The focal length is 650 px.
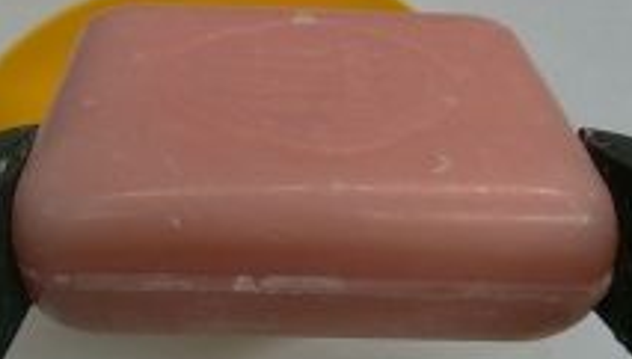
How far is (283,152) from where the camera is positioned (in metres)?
0.079

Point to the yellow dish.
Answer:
[60,51]

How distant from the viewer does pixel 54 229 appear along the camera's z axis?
0.236 ft

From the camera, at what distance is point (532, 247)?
7.8cm

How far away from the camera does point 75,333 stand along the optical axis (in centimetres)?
18.5

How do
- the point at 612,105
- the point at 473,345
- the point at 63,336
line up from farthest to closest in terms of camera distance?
the point at 612,105, the point at 473,345, the point at 63,336

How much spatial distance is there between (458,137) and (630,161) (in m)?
0.022

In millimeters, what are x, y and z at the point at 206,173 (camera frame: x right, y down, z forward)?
(-13, -1, 76)

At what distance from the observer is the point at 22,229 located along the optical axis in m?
0.074

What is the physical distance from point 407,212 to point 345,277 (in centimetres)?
1.0

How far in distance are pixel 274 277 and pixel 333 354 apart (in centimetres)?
12.8

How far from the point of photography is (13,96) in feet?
0.522

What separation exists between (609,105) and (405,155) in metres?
0.202

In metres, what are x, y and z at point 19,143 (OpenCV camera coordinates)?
(-0.040, -0.005, 0.084)

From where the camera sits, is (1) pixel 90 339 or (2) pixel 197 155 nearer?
(2) pixel 197 155

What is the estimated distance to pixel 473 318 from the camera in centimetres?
8.2

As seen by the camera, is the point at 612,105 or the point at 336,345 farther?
the point at 612,105

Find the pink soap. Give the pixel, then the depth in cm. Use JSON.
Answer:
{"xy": [310, 167], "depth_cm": 7.8}

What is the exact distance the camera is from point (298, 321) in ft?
0.260
